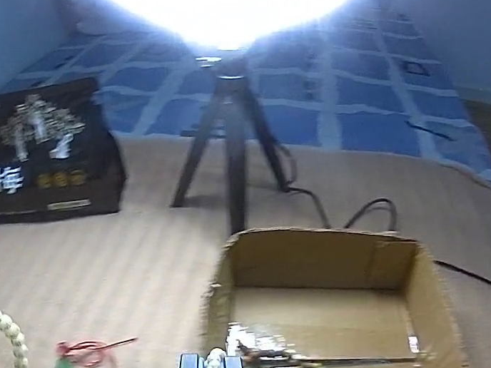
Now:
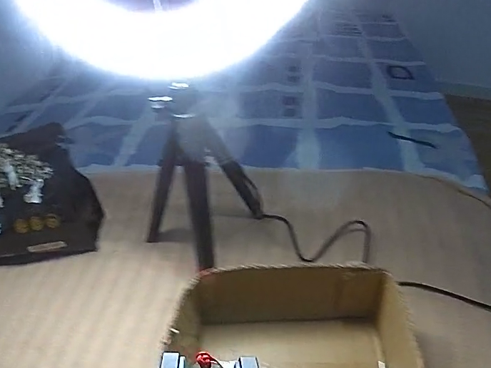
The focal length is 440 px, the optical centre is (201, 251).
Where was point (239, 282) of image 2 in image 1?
[276, 245]
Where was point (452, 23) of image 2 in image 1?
[465, 28]
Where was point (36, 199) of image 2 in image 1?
[63, 154]
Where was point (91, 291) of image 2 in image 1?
[115, 250]
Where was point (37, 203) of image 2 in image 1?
[64, 159]
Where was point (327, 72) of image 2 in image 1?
[346, 62]
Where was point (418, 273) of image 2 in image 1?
[440, 252]
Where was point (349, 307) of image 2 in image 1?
[380, 278]
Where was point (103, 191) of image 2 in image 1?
[128, 154]
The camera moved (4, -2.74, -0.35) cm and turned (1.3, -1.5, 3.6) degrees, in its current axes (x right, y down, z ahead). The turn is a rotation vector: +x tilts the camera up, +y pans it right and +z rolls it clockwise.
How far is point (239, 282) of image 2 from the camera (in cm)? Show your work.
Same point in image 1: (276, 245)
Lens distortion: small
With the camera's turn undone = (276, 245) rotated by (-1.3, 1.5, -3.6) degrees = (288, 250)
Disparity in x = 288 - 239 = 49 px
Pixels from centre = 288 - 201 = 87 px
Depth = (focal length * move right - pixels from centre * move ahead) / disparity = (440 * 4 - 87 * (-0.35)) / 49 = (1760 - (-30.45)) / 49 = 1790.45 / 49 = 36.5 cm
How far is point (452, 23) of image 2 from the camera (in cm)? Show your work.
Same point in image 1: (465, 28)
Lens distortion: too large to triangulate
Depth by eye ≈ 124.1 cm
